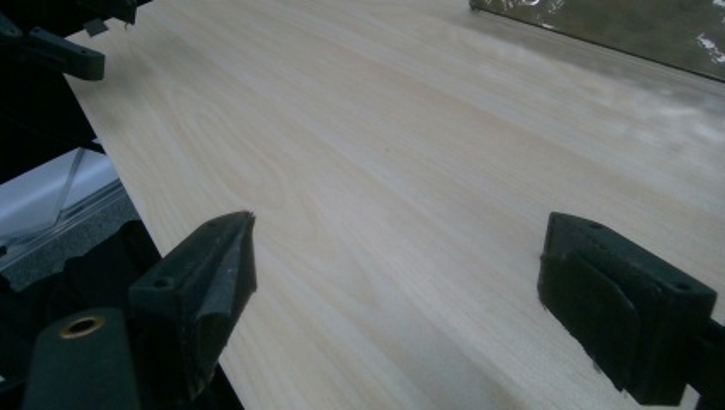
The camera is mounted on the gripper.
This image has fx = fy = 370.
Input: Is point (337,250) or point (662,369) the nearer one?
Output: point (662,369)
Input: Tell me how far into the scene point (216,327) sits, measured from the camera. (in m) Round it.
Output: ~0.07 m
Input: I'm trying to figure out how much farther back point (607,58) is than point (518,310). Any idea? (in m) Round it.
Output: ~0.09 m
